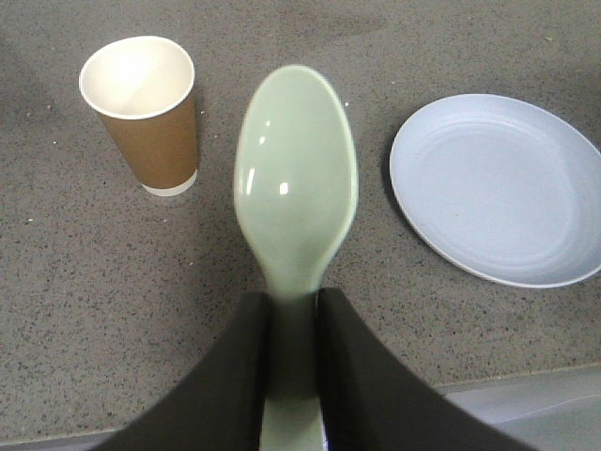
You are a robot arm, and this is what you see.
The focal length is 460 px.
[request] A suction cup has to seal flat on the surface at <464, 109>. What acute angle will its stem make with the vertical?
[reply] around 39 degrees
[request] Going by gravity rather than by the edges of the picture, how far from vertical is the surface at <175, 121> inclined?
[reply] around 6 degrees
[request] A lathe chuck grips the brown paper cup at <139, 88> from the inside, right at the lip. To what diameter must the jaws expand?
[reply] around 0.082 m
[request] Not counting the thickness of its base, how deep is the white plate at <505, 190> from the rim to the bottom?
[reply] around 0.023 m
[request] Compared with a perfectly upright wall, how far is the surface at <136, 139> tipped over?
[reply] around 7 degrees
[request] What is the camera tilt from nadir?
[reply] around 29 degrees
